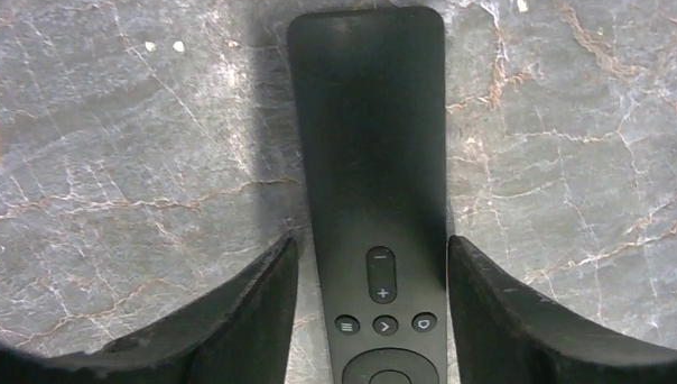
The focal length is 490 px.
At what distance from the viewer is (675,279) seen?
157 millimetres

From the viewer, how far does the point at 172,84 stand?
13.2 cm

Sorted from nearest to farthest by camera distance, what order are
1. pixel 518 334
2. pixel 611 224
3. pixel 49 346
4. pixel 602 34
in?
1. pixel 518 334
2. pixel 602 34
3. pixel 611 224
4. pixel 49 346

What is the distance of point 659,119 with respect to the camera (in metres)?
0.134

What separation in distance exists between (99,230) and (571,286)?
5.99 inches

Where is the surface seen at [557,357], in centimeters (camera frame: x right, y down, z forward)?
(2.9, 2.2, 6.1)

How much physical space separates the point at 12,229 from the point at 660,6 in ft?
0.638

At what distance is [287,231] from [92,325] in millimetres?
74

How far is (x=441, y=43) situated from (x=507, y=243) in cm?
6.9

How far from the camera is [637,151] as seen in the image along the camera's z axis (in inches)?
5.43

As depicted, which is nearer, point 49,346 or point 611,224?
point 611,224

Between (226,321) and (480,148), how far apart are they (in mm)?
87

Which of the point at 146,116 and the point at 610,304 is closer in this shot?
the point at 146,116

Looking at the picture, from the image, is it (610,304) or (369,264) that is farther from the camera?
(610,304)

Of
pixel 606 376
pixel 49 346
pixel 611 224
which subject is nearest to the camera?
pixel 606 376

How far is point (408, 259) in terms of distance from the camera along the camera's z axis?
0.139 m

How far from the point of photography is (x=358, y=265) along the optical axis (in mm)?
141

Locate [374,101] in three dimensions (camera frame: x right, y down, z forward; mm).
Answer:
(9, -23, 121)

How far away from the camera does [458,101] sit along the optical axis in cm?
13.3

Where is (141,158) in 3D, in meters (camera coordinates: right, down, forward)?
(-0.055, -0.009, 0.141)

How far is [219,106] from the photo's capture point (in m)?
0.135

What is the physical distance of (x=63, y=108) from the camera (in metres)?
0.136

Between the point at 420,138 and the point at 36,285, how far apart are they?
0.424 ft
